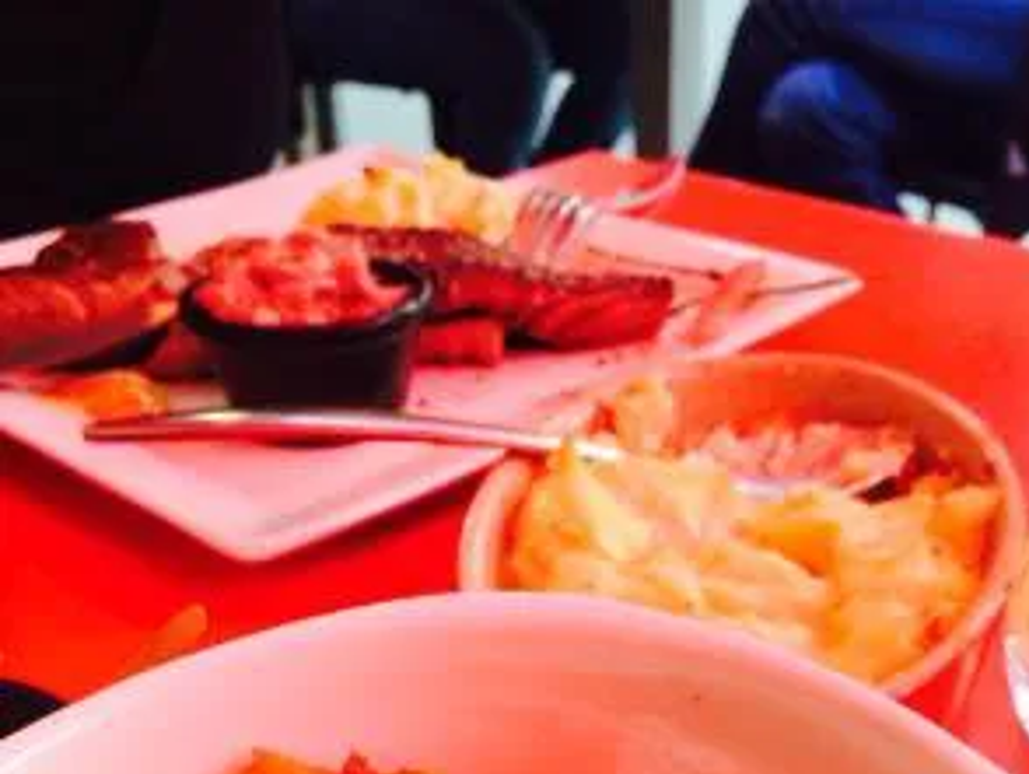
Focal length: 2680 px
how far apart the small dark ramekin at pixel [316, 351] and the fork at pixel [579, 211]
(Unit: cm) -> 18.1 centimetres
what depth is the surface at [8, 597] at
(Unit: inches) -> 26.8 inches
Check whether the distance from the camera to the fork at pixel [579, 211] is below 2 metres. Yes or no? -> Yes
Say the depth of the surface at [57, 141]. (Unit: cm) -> 111.6 centimetres
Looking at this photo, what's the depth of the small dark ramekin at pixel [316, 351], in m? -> 0.718 metres
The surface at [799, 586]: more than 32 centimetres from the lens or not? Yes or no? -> Yes
